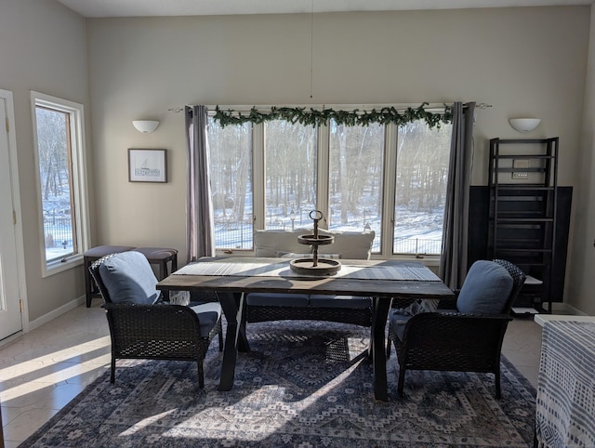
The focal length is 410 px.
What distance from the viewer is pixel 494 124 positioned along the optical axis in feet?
14.4

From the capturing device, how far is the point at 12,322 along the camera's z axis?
364cm

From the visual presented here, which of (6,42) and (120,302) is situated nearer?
(120,302)

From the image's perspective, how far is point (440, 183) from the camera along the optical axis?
15.0 ft

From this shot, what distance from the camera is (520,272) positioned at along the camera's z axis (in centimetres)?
259

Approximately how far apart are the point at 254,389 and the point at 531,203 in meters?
3.55

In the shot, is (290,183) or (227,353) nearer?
(227,353)

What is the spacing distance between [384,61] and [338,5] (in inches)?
29.7

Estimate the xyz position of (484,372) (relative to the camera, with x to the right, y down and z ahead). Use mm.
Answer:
(1227, 971, 2664)

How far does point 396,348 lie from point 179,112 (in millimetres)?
3487

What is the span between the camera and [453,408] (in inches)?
101

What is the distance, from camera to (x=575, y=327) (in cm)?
177

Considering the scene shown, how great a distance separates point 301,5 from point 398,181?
2.14 meters

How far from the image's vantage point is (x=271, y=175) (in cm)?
471

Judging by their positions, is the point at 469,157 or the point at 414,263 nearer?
the point at 414,263

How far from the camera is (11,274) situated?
364cm

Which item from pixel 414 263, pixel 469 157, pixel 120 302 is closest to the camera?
pixel 120 302

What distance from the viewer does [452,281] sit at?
435cm

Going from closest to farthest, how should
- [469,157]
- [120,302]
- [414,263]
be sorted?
[120,302], [414,263], [469,157]

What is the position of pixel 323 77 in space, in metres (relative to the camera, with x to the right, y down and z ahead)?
(0.28, -1.62, 4.51)

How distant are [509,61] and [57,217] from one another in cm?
509

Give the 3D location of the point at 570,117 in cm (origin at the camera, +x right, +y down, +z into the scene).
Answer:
(289, -113, 431)

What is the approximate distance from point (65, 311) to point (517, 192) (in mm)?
5011
